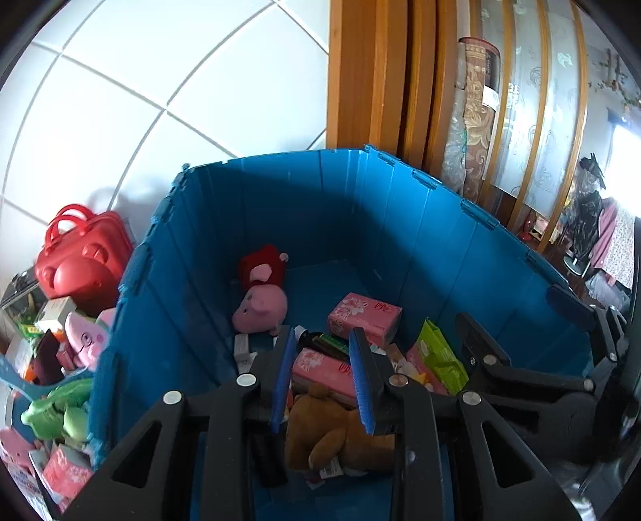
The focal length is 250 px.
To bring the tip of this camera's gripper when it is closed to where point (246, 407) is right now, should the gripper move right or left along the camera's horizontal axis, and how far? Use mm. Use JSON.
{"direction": "left", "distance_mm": 23}

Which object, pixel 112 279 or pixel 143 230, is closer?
pixel 112 279

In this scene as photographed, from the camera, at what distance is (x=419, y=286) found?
1.224ft

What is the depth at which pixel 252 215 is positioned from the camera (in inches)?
19.04

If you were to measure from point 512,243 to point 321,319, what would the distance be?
0.360 m

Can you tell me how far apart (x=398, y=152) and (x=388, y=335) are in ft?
1.871

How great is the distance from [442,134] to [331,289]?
66.0cm

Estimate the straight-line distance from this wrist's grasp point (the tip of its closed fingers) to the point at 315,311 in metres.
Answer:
0.360

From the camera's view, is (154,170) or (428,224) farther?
(154,170)

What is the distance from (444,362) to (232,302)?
40.4cm

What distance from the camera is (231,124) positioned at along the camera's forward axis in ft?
1.690

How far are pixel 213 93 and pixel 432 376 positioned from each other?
2.387 feet

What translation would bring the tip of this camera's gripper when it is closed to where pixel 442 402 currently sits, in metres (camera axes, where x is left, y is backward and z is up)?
(-0.042, 0.063, -0.010)

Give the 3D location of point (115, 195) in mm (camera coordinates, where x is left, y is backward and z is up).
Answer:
(522, -448, 193)

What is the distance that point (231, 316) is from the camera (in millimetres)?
442

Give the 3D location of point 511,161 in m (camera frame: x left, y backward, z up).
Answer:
(-0.900, -0.809, 0.516)

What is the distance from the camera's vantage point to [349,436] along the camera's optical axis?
0.766ft

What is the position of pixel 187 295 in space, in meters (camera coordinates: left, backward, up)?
(0.155, -0.258, -0.029)

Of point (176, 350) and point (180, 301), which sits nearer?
point (176, 350)

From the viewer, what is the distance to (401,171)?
1.221ft

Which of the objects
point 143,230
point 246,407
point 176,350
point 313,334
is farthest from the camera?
point 143,230

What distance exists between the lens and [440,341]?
1.003 ft

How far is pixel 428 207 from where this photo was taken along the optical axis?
32.7 cm

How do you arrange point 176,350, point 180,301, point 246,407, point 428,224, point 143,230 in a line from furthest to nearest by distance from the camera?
point 143,230 → point 428,224 → point 180,301 → point 176,350 → point 246,407

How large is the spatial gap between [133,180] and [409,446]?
2.286 ft

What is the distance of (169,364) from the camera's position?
17.2 centimetres

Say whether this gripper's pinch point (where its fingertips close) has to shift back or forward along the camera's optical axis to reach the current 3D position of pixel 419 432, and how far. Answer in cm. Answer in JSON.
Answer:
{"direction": "back", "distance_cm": 7.8}
